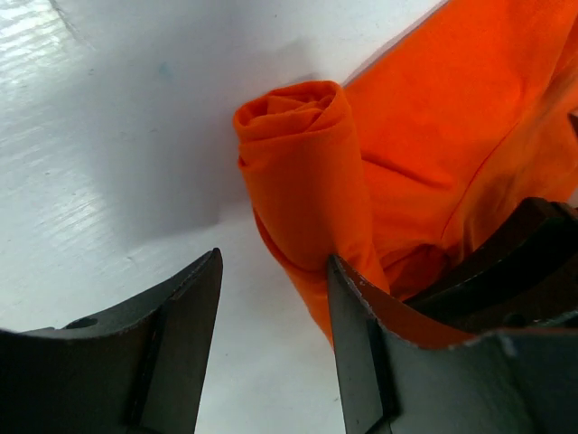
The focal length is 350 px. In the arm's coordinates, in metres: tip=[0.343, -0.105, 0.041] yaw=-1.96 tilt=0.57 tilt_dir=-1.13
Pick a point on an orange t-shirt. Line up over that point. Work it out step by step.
Orange t-shirt: at (392, 172)
Spot straight below the gripper: (251, 228)
Gap right in the image ≈ 0.074 m
Gap up in the image ≈ 0.022 m
Image right, in the arm's axes = (cos(yaw), sin(yaw)) = (cos(-1.96), sin(-1.96)) = (-0.379, -0.925)
Image up, in the arm's axes = (-sin(yaw), cos(yaw)) = (0.925, -0.379)
Move = gap right × image right + gap up × image up = 0.074 × (-0.379, -0.925) + 0.022 × (0.925, -0.379) = (-0.008, -0.077) m
Goal = tip + move = (0.343, -0.105) + (-0.008, -0.077) = (0.335, -0.182) m
Length of the move = √((-0.008)² + (-0.077)²) = 0.077 m
Lined up before the move (within 0.02 m)? 0.077 ≥ 0.02, so no
